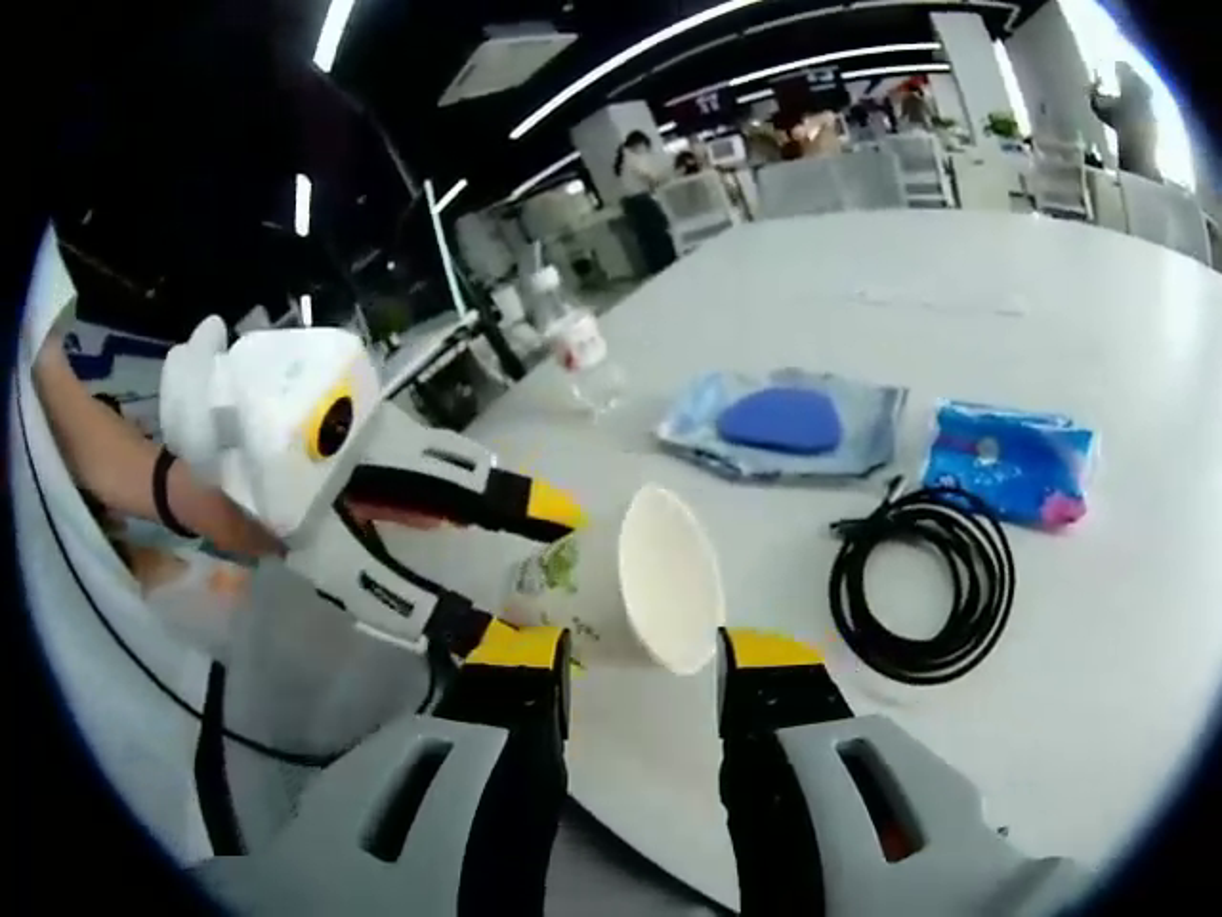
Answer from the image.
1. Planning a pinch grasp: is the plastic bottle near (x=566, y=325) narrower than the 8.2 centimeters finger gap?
Yep
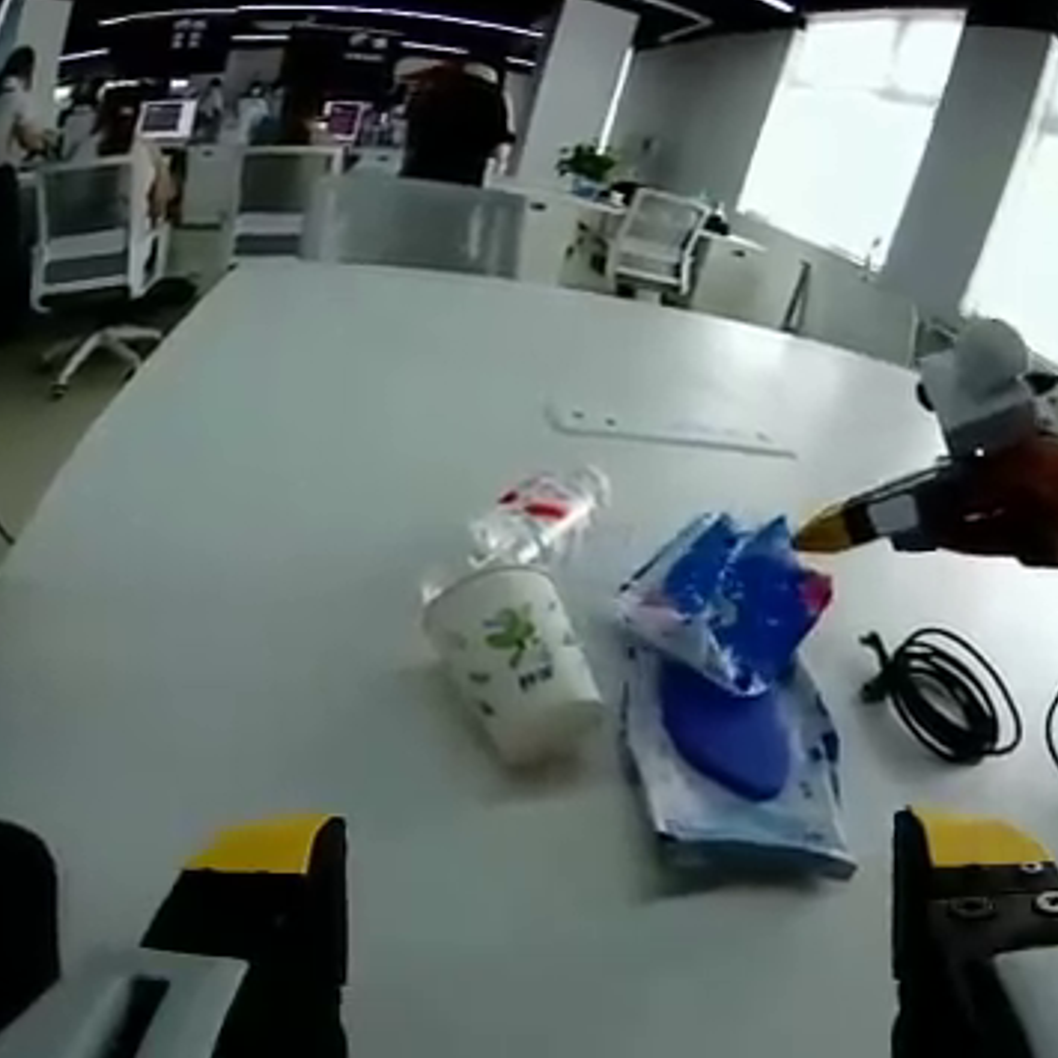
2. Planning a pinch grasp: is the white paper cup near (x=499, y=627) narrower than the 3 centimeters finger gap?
Nope
